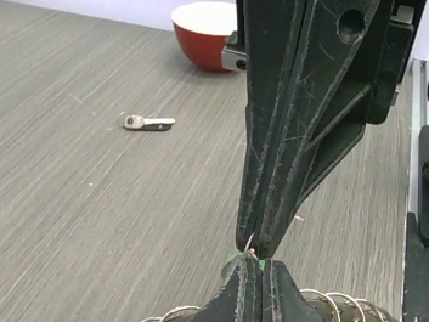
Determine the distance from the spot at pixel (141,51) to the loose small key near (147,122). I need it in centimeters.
Around 19.2 centimeters.

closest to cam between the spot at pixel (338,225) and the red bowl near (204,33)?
The spot at pixel (338,225).

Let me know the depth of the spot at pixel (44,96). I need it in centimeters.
Around 58.5 centimeters.

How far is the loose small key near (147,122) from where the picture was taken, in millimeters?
Around 535 millimeters.

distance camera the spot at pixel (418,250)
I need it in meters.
Around 0.384 meters.

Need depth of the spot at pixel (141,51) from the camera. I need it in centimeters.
Around 69.1 centimeters.

